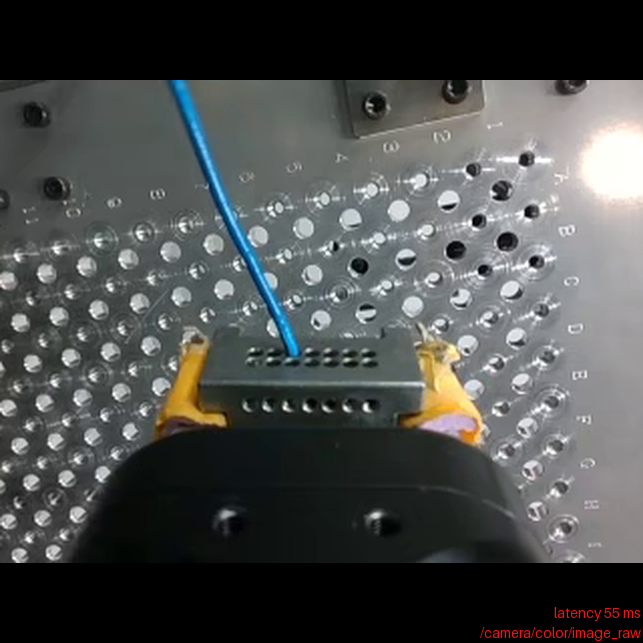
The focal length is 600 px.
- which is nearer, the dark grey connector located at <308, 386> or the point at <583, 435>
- the dark grey connector located at <308, 386>
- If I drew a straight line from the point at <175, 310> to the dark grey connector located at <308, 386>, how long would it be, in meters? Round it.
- 0.20 metres
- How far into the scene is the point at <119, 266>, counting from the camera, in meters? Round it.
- 0.29 metres
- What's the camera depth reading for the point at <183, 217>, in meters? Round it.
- 0.28 metres
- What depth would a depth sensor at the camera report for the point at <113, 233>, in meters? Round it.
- 0.29 metres
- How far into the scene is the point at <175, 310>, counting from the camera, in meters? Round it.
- 0.29 metres
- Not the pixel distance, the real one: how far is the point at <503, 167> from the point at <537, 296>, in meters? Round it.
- 0.06 metres
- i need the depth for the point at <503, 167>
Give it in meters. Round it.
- 0.26 metres
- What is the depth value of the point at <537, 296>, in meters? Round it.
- 0.27 metres
